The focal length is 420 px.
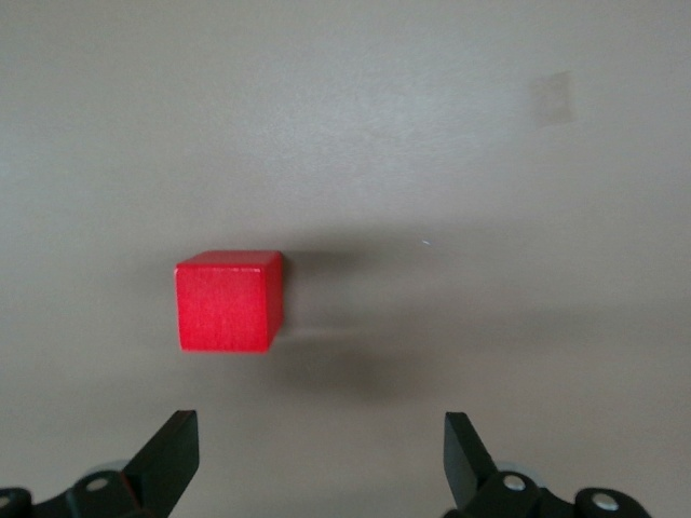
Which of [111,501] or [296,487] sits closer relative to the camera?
[111,501]

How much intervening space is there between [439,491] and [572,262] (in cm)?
18.8

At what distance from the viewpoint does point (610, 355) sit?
28.2 cm

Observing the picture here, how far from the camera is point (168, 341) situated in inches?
11.14

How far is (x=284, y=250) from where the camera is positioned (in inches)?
10.62

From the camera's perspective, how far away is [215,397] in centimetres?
29.1

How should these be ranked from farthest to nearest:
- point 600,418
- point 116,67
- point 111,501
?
point 600,418 → point 116,67 → point 111,501

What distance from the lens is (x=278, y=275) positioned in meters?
0.26

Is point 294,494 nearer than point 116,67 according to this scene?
No

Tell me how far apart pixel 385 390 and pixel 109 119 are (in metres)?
0.25

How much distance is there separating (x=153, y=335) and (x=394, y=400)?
0.560ft

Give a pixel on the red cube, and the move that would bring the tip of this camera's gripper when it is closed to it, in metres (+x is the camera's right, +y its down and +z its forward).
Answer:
(228, 303), offset (-0.052, -0.041, 0.052)

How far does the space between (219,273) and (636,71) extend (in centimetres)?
26.7

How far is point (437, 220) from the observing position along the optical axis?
0.869ft

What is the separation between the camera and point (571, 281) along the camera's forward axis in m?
0.27

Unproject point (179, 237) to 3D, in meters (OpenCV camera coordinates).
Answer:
(-0.109, -0.017, 0.269)

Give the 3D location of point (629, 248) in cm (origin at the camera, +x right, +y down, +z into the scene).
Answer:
(18.1, -1.0, 26.7)

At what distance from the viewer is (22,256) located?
272 mm
